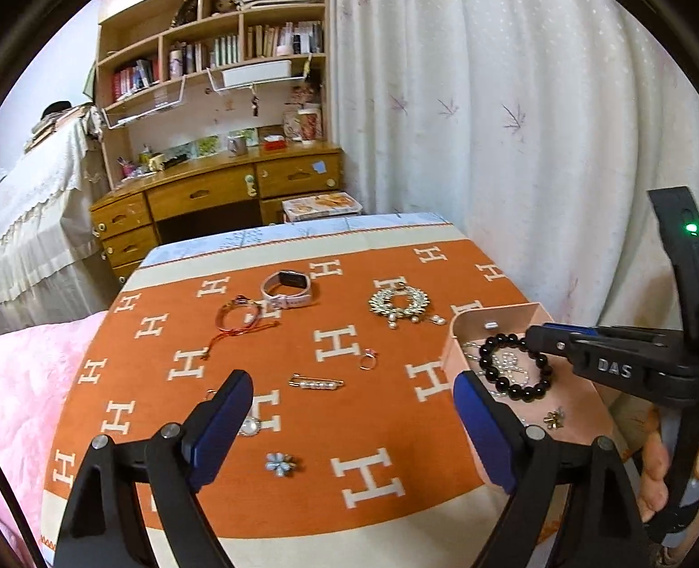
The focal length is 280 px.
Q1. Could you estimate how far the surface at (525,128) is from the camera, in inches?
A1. Roughly 11.1 inches from the viewpoint.

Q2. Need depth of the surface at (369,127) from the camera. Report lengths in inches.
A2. The surface at (369,127) sits about 31.3 inches away.

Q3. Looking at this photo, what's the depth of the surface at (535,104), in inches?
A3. Looks like 9.8 inches.

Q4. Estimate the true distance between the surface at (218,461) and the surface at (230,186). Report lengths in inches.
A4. Roughly 43.9 inches in a straight line.

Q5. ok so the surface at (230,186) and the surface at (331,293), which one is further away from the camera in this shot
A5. The surface at (230,186) is deeper.

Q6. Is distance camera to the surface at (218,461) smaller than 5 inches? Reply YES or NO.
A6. YES.

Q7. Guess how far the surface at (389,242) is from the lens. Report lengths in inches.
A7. Somewhere near 18.9 inches.

